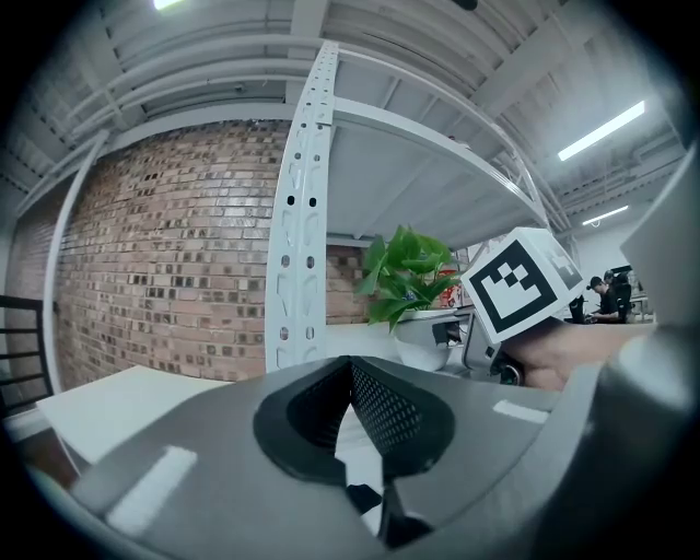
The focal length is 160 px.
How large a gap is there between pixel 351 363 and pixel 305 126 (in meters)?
0.259

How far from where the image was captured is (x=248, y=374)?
59.9cm

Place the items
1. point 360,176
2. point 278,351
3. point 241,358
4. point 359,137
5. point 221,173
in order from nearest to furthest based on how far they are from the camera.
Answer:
point 278,351, point 359,137, point 360,176, point 241,358, point 221,173

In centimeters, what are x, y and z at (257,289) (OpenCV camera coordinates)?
(-40.8, 5.1, 67.2)

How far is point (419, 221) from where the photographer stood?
2.009 ft

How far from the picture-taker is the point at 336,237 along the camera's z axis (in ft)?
2.446

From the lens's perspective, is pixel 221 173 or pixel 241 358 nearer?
pixel 241 358

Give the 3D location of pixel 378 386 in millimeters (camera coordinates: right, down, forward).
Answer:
(15, 56, 75)

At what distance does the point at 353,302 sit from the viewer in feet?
2.586

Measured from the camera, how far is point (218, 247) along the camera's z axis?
2.109 feet

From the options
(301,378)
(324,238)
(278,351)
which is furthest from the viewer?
(324,238)

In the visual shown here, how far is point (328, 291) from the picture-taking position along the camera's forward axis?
76.2 centimetres

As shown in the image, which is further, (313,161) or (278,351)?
(313,161)

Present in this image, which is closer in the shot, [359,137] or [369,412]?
[369,412]

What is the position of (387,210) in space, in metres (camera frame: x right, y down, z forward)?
(0.130, -0.233, 0.541)

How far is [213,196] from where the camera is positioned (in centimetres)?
66.1

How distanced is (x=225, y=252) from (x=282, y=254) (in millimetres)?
737

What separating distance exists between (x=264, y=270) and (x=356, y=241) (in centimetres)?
44.6

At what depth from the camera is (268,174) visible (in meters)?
0.760

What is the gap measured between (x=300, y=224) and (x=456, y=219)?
668mm

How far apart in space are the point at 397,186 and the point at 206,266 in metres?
0.839

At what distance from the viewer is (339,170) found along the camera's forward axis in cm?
35.3

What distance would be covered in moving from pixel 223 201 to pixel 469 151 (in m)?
1.002
